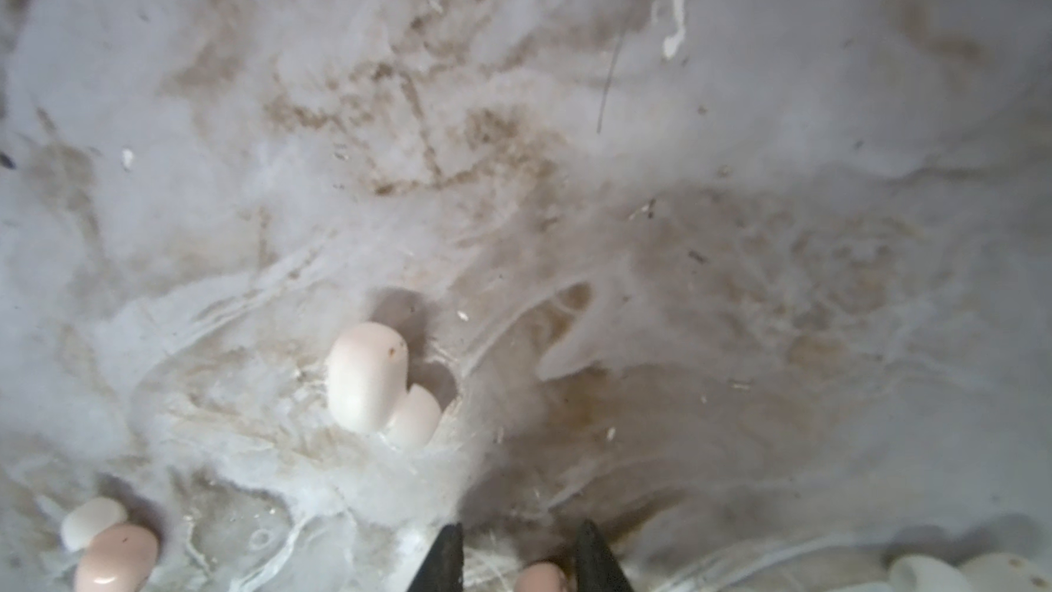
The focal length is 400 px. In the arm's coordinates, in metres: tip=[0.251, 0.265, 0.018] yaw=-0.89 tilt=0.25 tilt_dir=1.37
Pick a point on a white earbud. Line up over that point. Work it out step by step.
White earbud: at (363, 377)
Going straight down, the gripper lands at: (517, 534)
Gap right in the image ≈ -0.027 m
Gap up in the image ≈ 0.044 m
Image right, in the arm's axes = (cos(yaw), sin(yaw)) = (cos(-0.89), sin(-0.89)) = (0.629, -0.777)
Image up, in the arm's axes = (-sin(yaw), cos(yaw)) = (0.777, 0.629)
Move = gap right × image right + gap up × image up = -0.027 × (0.629, -0.777) + 0.044 × (0.777, 0.629) = (0.017, 0.049) m
New position = tip + move = (0.251, 0.265) + (0.017, 0.049) = (0.268, 0.314) m
Distance to move = √(0.017² + 0.049²) = 0.052 m
Already lined up (within 0.02 m)? 0.052 ≥ 0.02, so no
